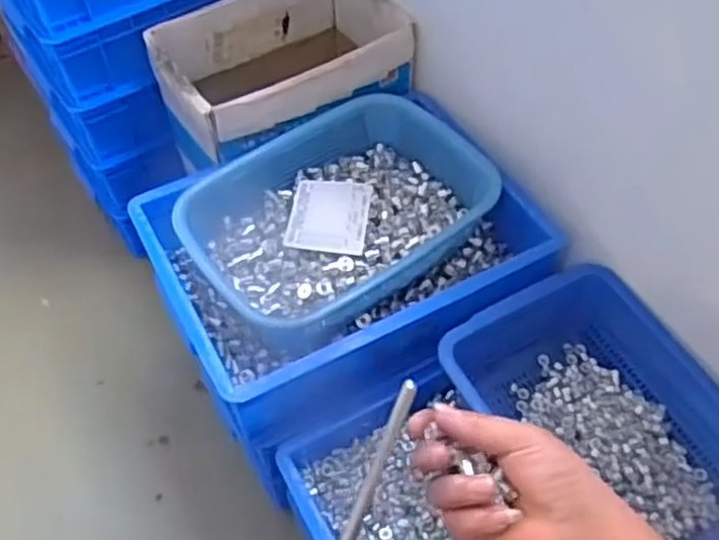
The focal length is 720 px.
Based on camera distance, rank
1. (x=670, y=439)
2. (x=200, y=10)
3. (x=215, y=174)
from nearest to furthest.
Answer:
(x=670, y=439) → (x=215, y=174) → (x=200, y=10)

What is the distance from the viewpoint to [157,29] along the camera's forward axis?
0.91 m

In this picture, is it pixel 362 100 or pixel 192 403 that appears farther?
pixel 192 403

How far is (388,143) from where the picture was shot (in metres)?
0.94

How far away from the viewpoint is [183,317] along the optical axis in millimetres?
742

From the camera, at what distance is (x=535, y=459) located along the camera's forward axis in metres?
0.42

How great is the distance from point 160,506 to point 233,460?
11.3 cm

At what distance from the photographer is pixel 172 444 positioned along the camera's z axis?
982mm

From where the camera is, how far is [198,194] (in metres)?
0.82

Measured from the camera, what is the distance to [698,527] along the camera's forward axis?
2.386 ft

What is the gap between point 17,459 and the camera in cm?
88.6

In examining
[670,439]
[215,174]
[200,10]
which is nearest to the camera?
[670,439]

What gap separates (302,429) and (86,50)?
1.784ft

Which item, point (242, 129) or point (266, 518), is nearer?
point (242, 129)

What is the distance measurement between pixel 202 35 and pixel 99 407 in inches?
20.37

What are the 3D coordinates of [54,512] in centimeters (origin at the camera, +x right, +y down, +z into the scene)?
(-37.1, 29.4, 87.5)

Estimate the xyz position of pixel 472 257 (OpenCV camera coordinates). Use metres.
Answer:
(0.135, -0.015, 0.855)

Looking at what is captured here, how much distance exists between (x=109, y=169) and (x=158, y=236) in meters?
0.27

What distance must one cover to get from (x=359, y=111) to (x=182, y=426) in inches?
19.49

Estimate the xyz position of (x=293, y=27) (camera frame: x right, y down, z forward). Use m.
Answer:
(-0.095, -0.351, 1.036)

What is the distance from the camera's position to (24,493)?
86.8 cm

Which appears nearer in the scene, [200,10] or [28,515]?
[28,515]

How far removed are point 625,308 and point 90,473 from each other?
2.215 ft
